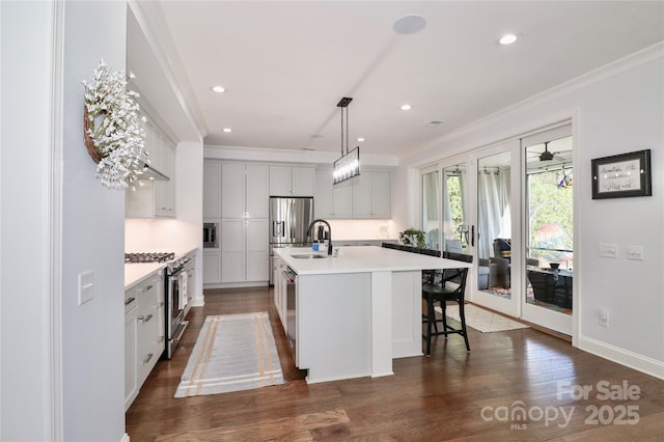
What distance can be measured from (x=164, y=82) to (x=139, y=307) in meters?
1.91

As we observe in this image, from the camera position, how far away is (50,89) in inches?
44.1

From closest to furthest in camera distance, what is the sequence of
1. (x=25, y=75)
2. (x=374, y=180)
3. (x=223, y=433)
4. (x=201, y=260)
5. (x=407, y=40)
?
(x=25, y=75)
(x=223, y=433)
(x=407, y=40)
(x=201, y=260)
(x=374, y=180)

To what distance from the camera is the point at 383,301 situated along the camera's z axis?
2777 millimetres

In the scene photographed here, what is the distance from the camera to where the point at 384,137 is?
560 cm

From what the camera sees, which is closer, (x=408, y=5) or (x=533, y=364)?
(x=408, y=5)

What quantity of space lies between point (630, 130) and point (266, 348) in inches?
154

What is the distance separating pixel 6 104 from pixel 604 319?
4343mm

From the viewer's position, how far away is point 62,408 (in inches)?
47.0

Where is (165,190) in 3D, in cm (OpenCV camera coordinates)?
(-219, -40, 431)

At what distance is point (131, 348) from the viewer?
7.15 ft

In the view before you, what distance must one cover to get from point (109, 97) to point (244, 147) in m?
5.03

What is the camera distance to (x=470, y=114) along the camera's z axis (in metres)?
4.43

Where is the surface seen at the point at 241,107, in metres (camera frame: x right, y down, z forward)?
(-1.13, -1.41, 4.06)

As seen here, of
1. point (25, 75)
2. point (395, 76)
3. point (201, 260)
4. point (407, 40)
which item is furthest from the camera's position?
point (201, 260)

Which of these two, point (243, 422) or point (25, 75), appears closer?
point (25, 75)

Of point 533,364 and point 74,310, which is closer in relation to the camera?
point 74,310

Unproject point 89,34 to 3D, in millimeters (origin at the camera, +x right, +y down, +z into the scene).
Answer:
(-1041, -800, 1407)

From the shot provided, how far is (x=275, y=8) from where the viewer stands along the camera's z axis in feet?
7.20

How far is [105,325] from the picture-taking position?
5.09 ft

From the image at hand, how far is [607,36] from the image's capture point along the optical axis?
8.41 feet

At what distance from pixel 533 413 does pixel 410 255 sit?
1.82m

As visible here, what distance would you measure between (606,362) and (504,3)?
10.3ft
